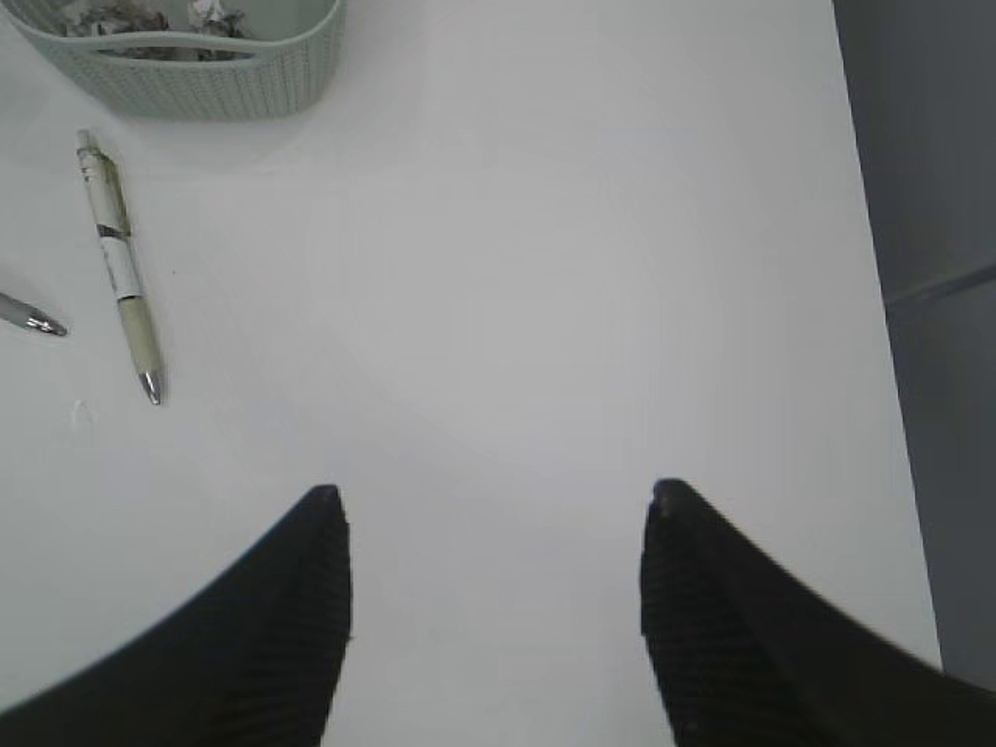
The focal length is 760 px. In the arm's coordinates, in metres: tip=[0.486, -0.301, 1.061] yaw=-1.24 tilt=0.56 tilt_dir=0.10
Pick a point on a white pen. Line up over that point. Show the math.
White pen: pixel (101, 179)
Where the gripper would land: (405, 453)
Gap right in the image ≈ -0.156 m
Gap up in the image ≈ 0.141 m
Image right, in the arm's axes = (cos(yaw), sin(yaw)) = (cos(-1.24), sin(-1.24)) = (0.325, -0.946)
Image up, in the arm's axes = (-sin(yaw), cos(yaw)) = (0.946, 0.325)
Move = gap right * image right + gap up * image up = -0.156 * (0.325, -0.946) + 0.141 * (0.946, 0.325) = (0.083, 0.193) m
Goal = tip + move = (0.486, -0.301) + (0.083, 0.193) = (0.569, -0.108) m
Distance to move = sqrt(0.083^2 + 0.193^2) = 0.210 m
Already lined up (within 0.02 m)? 0.210 >= 0.02, so no
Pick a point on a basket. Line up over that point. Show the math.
Basket: pixel (277, 77)
Where the gripper would land: (405, 453)
Gap right in the image ≈ -0.064 m
Gap up in the image ≈ 0.180 m
Image right, in the arm's axes = (cos(yaw), sin(yaw)) = (cos(-1.24), sin(-1.24)) = (0.325, -0.946)
Image up, in the arm's axes = (-sin(yaw), cos(yaw)) = (0.946, 0.325)
Move = gap right * image right + gap up * image up = -0.064 * (0.325, -0.946) + 0.180 * (0.946, 0.325) = (0.149, 0.119) m
Goal = tip + move = (0.486, -0.301) + (0.149, 0.119) = (0.635, -0.182) m
Distance to move = sqrt(0.149^2 + 0.119^2) = 0.191 m
Already lined up (within 0.02 m)? 0.191 >= 0.02, so no
